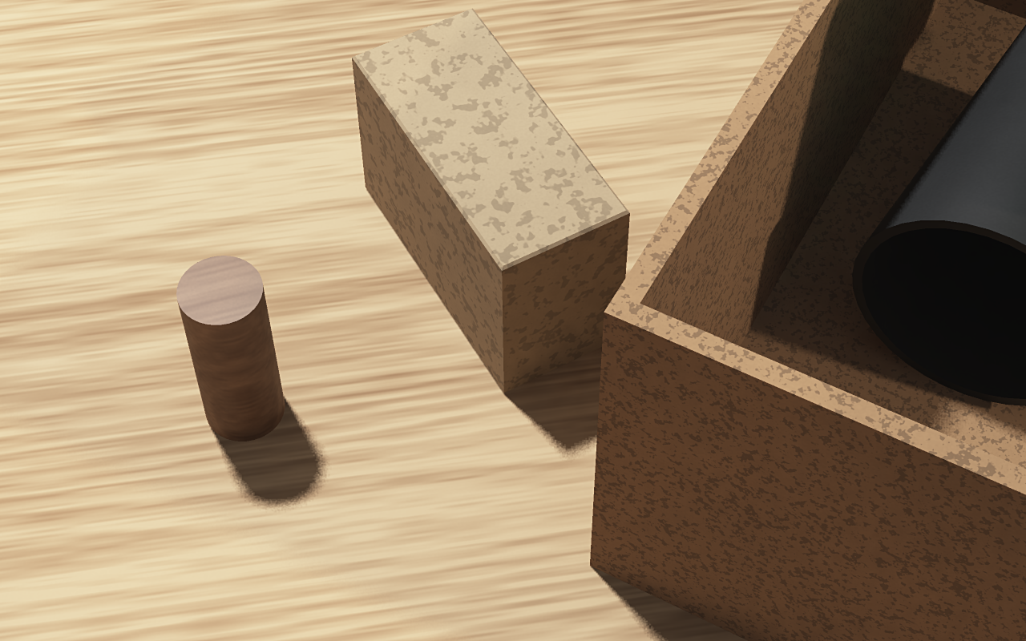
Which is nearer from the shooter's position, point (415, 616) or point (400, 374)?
point (415, 616)

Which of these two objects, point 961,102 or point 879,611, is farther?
point 961,102

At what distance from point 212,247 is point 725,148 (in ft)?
0.653

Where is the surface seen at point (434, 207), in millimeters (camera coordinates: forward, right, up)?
(556, -23, 32)

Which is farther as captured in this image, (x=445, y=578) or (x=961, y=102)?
(x=961, y=102)

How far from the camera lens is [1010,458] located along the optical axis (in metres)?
0.554

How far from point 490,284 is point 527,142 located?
43 mm

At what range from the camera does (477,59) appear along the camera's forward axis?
0.566 metres

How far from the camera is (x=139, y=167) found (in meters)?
0.623

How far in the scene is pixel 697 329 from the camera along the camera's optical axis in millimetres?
437

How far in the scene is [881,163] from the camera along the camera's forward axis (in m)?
0.618

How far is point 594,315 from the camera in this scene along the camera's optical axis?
0.564 meters

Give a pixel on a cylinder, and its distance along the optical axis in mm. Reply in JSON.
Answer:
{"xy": [232, 347], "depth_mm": 524}

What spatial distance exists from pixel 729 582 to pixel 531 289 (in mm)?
98

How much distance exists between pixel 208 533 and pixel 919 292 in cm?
21.9

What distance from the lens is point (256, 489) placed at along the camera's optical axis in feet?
1.813

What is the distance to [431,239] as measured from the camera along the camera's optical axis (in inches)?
22.52

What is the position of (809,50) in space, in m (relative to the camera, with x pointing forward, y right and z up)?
(0.500, 0.077, 0.069)
